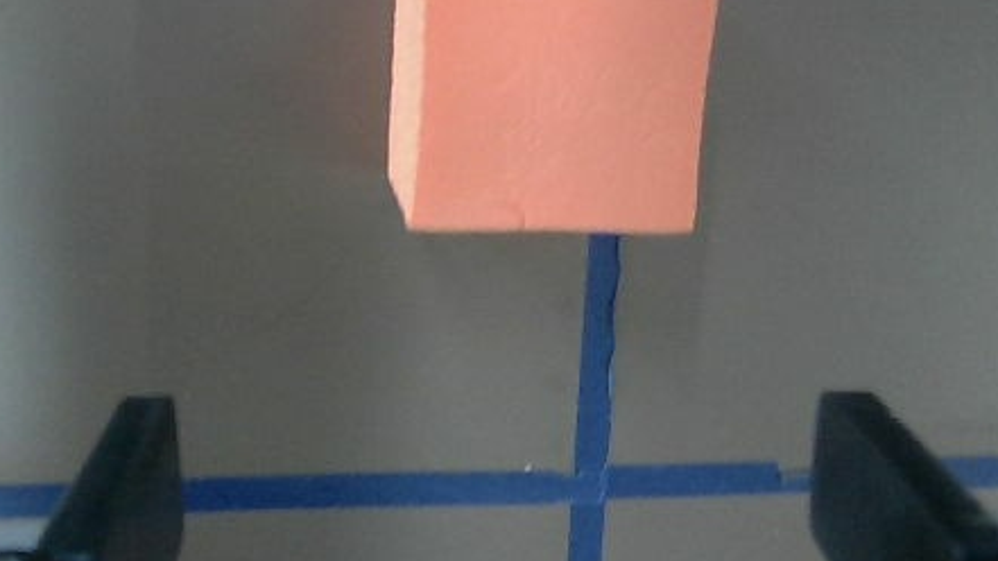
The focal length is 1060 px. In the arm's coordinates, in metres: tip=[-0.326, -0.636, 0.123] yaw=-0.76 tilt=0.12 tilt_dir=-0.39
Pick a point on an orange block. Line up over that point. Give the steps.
Orange block: pixel (551, 46)
Where the gripper would land: (417, 238)
Offset right in the image ≈ 0.023 m
Offset up in the image ≈ 0.053 m
Image right, in the arm's axes = (cos(yaw), sin(yaw)) = (cos(-0.76), sin(-0.76)) = (0.725, -0.689)
Image up, in the arm's axes = (-sin(yaw), cos(yaw)) = (0.689, 0.725)
Move = offset right × image right + offset up × image up = 0.023 × (0.725, -0.689) + 0.053 × (0.689, 0.725) = (0.053, 0.023) m
Target = tip + move = (-0.326, -0.636) + (0.053, 0.023) = (-0.273, -0.613) m
Distance to move = √(0.053² + 0.023²) = 0.058 m
Lined up before the move (within 0.02 m)? 0.058 ≥ 0.02, so no
